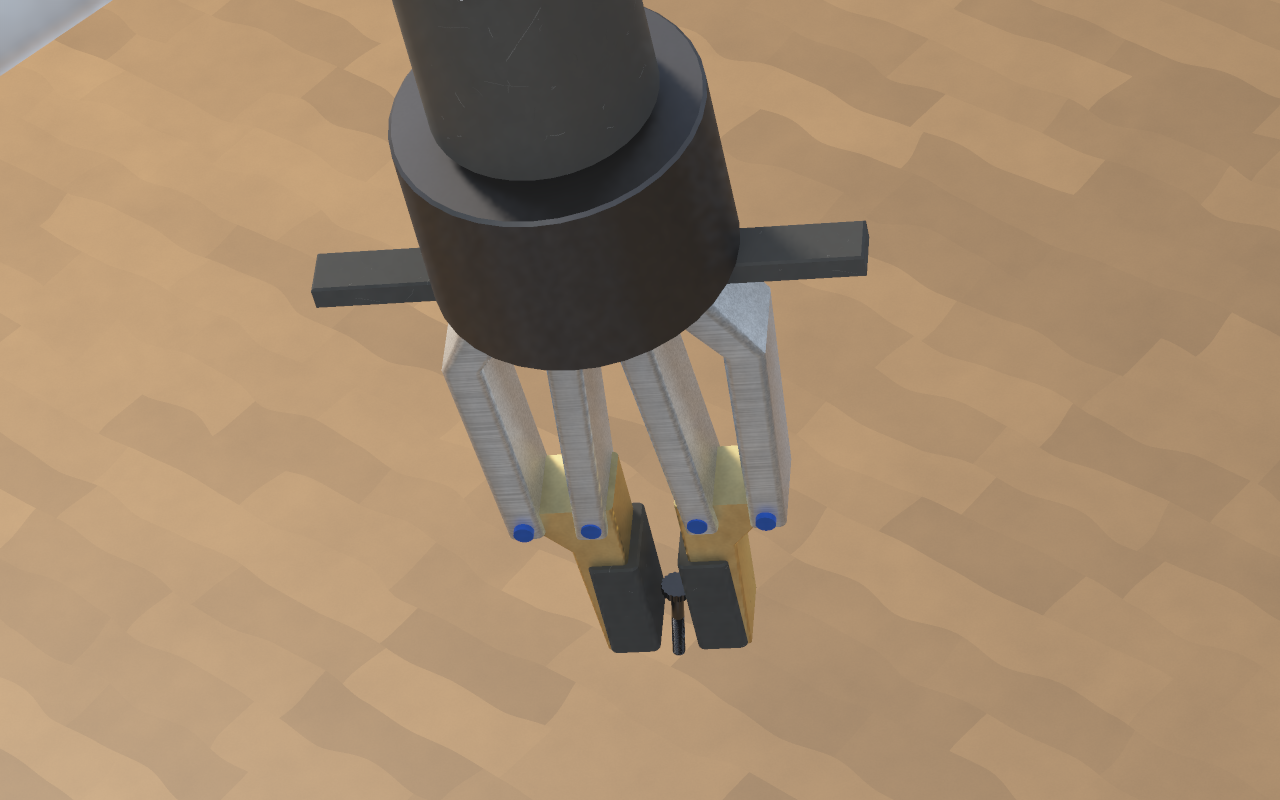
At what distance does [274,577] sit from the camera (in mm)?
2146

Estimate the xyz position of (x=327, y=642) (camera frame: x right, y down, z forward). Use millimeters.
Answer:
(-149, 115, 2109)

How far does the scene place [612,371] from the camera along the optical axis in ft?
7.264

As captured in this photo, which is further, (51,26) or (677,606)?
(677,606)

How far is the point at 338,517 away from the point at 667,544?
16.8 cm

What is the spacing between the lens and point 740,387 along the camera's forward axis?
925 mm

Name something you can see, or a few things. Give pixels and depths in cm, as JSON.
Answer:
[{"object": "bolt", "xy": [677, 598], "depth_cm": 99.2}]

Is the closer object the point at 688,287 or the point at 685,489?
the point at 688,287

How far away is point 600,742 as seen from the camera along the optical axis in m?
2.037

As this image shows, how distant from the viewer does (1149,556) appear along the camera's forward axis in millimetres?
2068

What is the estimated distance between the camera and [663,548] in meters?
2.120

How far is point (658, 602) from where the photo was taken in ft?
3.273

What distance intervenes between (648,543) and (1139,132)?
1329 millimetres

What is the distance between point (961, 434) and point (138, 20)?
1.951 ft

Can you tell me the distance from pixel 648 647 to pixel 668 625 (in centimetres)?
108.9

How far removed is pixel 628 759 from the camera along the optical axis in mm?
2027

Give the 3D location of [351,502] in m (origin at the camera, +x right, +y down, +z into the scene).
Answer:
(-0.142, 0.050, 2.175)

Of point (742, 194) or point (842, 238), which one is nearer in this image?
point (842, 238)
